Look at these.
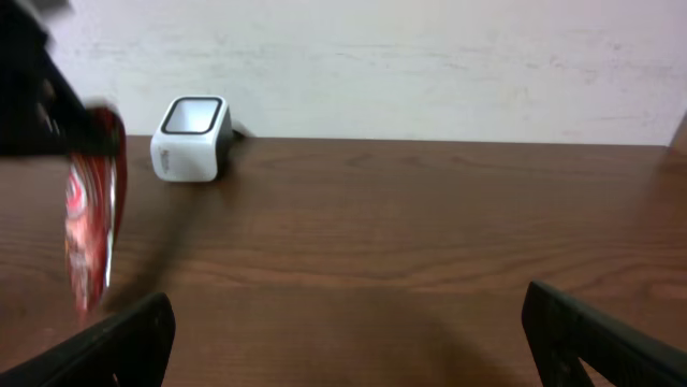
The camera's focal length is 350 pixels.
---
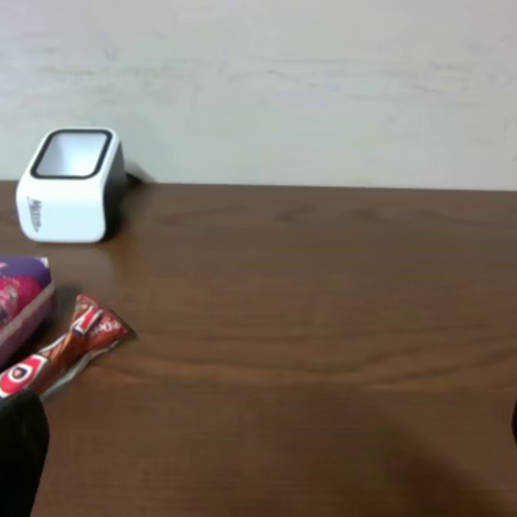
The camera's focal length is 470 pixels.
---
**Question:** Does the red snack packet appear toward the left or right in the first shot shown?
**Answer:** left

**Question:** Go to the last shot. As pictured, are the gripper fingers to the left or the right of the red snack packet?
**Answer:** right

